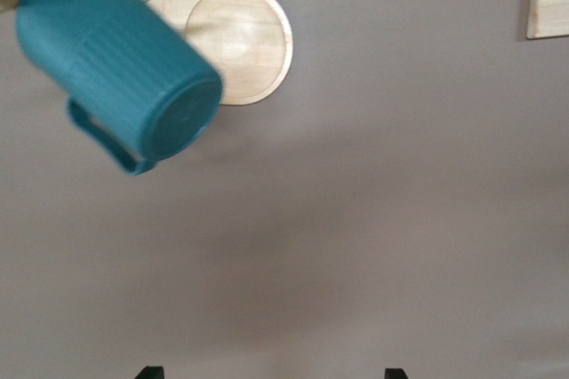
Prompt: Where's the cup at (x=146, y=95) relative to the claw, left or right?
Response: left

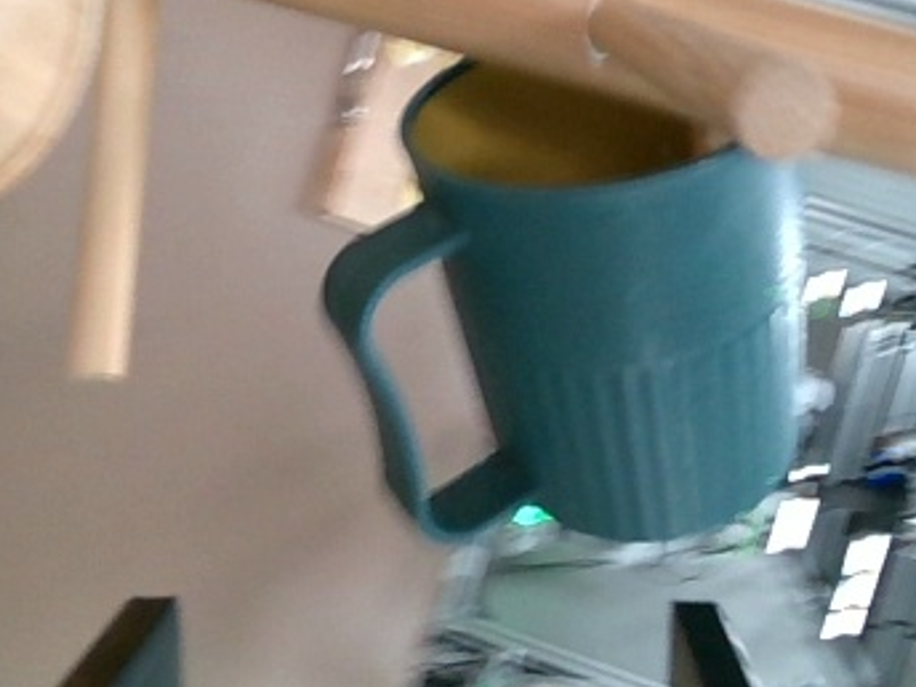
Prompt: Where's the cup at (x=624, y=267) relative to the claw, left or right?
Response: right

